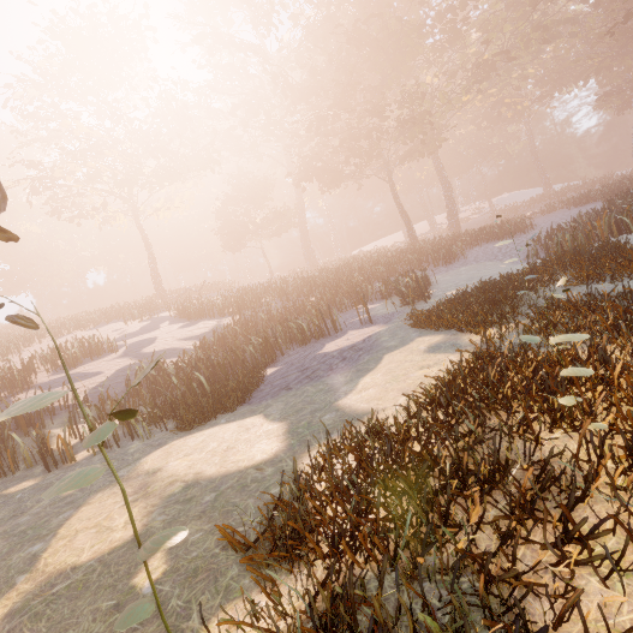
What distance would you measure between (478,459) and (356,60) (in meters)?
39.5

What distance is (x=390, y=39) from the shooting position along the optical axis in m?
33.7

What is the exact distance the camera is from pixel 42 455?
31.4 ft

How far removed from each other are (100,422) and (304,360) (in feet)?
21.2

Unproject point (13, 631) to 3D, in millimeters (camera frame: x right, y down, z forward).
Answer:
(-3255, 3378, 4054)

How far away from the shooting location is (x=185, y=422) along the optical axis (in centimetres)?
901

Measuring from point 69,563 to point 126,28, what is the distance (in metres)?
41.9

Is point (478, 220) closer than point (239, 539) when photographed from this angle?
No

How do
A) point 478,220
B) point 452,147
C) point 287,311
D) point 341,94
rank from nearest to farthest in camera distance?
point 287,311, point 341,94, point 478,220, point 452,147

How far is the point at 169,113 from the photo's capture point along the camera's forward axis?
32489mm

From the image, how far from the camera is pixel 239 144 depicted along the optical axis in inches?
1670

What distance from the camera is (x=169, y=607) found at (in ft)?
11.9

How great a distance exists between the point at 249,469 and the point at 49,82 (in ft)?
127

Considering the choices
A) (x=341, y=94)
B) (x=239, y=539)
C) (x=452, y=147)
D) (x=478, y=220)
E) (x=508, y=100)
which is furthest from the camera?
(x=452, y=147)

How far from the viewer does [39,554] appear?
18.3 feet

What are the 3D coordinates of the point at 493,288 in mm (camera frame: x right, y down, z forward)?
(5218, -823, 11625)

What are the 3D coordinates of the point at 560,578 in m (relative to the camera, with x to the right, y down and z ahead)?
(1.61, 1.73, 2.64)

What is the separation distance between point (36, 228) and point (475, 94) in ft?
243

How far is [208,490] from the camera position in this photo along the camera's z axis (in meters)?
5.73

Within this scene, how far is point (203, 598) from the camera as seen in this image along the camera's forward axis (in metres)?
3.60

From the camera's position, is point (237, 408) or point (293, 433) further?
point (237, 408)

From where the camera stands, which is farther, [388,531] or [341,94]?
[341,94]

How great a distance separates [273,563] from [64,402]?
44.0 feet
